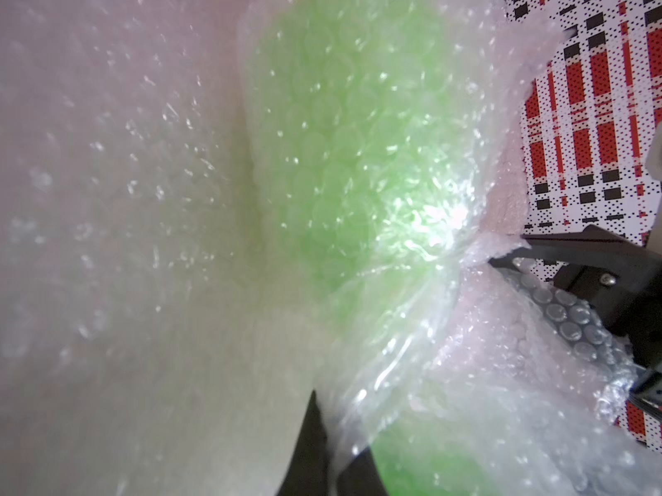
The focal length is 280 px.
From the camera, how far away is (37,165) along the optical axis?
0.283 ft

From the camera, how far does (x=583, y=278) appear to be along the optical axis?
17.3cm

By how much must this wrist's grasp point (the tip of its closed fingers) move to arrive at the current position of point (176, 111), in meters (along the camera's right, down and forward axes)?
(-0.062, -0.101, 0.016)

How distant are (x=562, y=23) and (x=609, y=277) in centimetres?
60.8

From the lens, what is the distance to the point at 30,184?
8.5 centimetres

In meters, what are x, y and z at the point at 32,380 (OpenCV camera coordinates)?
(-0.089, 0.037, 0.082)

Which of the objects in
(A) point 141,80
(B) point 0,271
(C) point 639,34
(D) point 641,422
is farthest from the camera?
(D) point 641,422

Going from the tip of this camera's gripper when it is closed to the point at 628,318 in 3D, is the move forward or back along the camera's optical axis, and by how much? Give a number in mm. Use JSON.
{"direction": "forward", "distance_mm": 69}

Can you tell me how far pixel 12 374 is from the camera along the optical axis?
0.080m

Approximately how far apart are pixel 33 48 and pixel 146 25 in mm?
39

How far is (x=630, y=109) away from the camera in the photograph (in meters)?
0.475

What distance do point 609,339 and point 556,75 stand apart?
0.585m

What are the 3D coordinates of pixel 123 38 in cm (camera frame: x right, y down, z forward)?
(-8.0, -7.5, 10.5)

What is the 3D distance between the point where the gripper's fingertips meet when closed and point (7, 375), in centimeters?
9.5

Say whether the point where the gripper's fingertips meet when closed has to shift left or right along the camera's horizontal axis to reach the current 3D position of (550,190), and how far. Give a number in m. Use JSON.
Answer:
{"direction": "right", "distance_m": 0.439}

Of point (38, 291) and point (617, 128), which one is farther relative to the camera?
point (617, 128)

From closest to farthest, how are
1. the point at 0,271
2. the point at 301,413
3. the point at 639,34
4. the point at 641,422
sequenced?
the point at 0,271
the point at 301,413
the point at 639,34
the point at 641,422

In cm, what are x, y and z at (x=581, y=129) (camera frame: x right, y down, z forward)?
(46.5, -20.7, 51.8)

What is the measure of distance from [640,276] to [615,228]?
0.485 meters

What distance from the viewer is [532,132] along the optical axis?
0.568m

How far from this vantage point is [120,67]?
0.104 metres

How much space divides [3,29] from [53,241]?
0.063 m

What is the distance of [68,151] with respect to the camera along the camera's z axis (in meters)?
0.091

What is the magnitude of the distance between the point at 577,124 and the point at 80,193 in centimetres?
72.2

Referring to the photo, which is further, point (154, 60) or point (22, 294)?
point (154, 60)

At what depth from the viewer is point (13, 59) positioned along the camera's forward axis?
8.6cm
